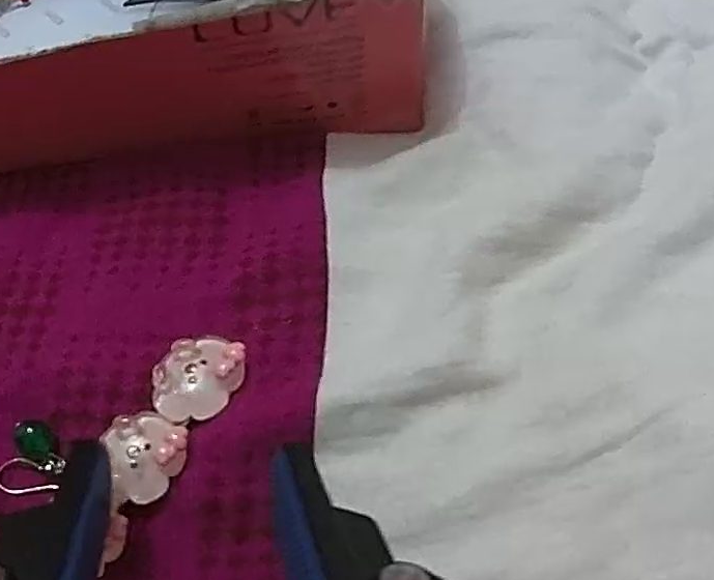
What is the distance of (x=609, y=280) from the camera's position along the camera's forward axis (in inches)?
5.86

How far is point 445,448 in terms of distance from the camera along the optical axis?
0.413 ft

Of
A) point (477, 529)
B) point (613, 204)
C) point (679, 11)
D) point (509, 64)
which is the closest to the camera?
point (477, 529)

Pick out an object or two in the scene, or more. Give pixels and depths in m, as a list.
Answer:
- pink cat hair clips (177,412): 0.129 m

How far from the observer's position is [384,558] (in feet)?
0.287

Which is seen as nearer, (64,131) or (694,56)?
(64,131)

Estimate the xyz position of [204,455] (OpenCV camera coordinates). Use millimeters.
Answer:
(-30, 34, 125)

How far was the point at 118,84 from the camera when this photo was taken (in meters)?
0.156

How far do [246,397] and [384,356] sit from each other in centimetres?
3.1

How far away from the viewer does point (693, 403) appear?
12.8cm

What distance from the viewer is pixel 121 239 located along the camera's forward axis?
160 mm

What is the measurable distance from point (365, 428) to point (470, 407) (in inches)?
0.90

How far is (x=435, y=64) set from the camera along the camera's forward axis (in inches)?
7.76

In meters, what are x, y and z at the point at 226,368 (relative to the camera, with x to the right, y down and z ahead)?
(-0.028, 0.017, 0.135)

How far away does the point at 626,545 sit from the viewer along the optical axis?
11.3cm

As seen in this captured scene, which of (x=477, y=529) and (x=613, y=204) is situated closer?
(x=477, y=529)

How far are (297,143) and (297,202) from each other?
2.3 cm

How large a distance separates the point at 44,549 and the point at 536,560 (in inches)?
3.48
